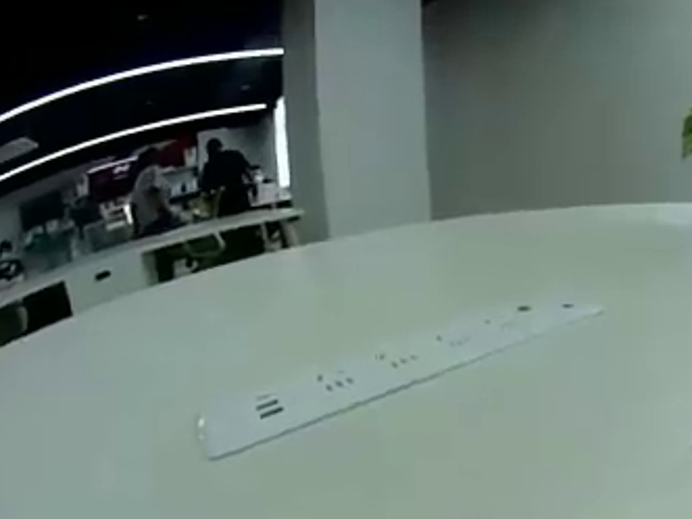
### how about the spot at pixel (238, 394), is it farther than 20 inches from the camera
(yes/no)
No.

### Which is closer to where the photo was taken from, the spot at pixel (534, 288) or the spot at pixel (476, 140)?
spot at pixel (534, 288)

### Can you tell if the spot at pixel (411, 328) is more than 7 inches away from the camera? (yes/no)
Yes.

### Looking at this photo, would you say the spot at pixel (230, 311) is nearer to the camera than the spot at pixel (392, 126)? (yes/no)
Yes.

### Need depth of the spot at pixel (349, 84) from the camera. Report lengths in inches.
93.4

### Measure the spot at pixel (230, 311) to the spot at pixel (392, 126), straight line. Report lengths in inches.
87.6

### What is the true 3D distance from the spot at pixel (476, 140) to the spot at pixel (534, 288) in inches?
125.0

